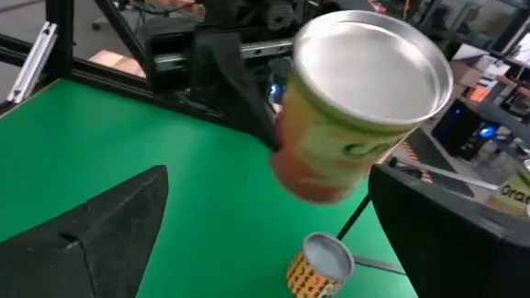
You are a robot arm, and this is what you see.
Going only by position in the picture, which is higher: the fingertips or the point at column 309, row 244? the fingertips
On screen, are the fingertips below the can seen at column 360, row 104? yes
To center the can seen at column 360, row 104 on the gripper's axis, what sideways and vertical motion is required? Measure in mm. 36 mm right, then 22 mm up
